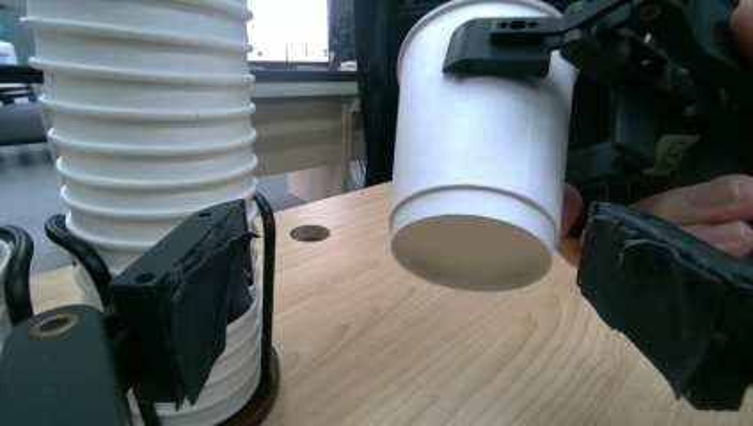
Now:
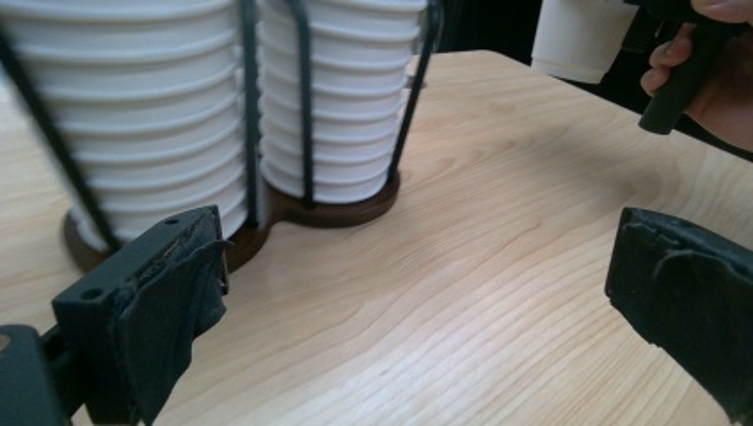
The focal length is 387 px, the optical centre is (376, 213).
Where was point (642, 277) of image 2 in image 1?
on the gripper
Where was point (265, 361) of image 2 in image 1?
out of view
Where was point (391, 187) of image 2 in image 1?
[266, 388]
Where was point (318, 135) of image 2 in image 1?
hidden
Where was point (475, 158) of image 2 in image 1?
[371, 319]
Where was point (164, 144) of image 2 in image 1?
out of view
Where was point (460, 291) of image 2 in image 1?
out of view
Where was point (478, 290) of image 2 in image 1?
out of view
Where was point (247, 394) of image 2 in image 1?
out of view
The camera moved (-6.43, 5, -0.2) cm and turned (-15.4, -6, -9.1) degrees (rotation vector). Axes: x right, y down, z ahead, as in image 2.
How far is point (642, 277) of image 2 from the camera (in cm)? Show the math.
Same point in image 1: it moves with the camera, so can't triangulate
Depth ≈ 8.0 cm
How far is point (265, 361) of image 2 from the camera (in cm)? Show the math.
Same point in image 1: out of view, so can't triangulate
Depth ≈ 16.9 cm
